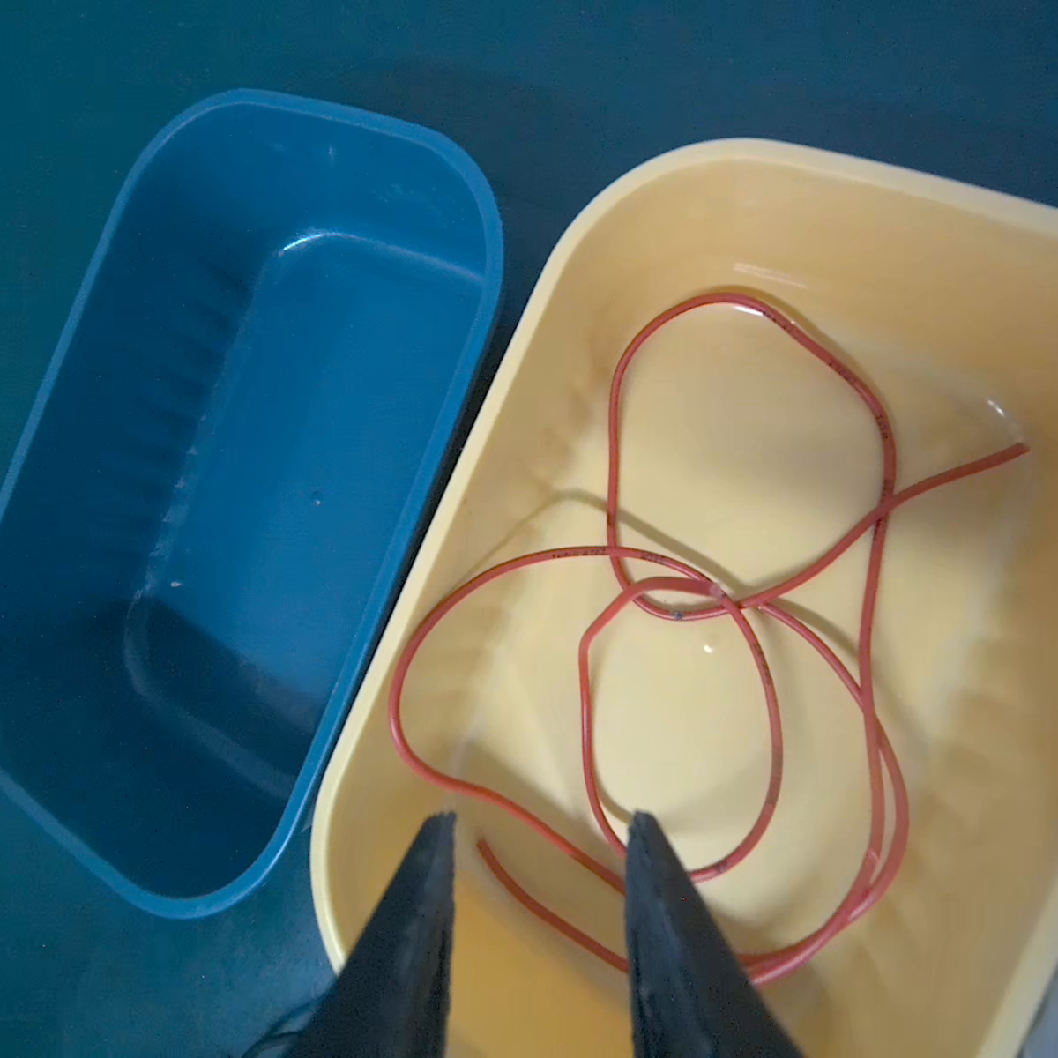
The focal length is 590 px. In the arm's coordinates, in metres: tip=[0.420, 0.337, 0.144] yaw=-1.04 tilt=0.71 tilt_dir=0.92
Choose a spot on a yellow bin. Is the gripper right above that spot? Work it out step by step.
Yellow bin: at (806, 212)
Where the gripper would land: (637, 728)
Offset right in the image ≈ 0.059 m
Offset up in the image ≈ 0.137 m
Image right, in the arm's axes = (cos(yaw), sin(yaw)) = (cos(-1.04), sin(-1.04)) = (0.506, -0.862)
Image up, in the arm's axes = (-sin(yaw), cos(yaw)) = (0.862, 0.506)
Move = offset right · image right + offset up · image up = 0.059 · (0.506, -0.862) + 0.137 · (0.862, 0.506) = (0.148, 0.018) m
Target = tip + move = (0.420, 0.337) + (0.148, 0.018) = (0.568, 0.355) m
Distance to move = √(0.148² + 0.018²) = 0.149 m
Lined up (within 0.02 m)? 0.149 ≥ 0.02, so no
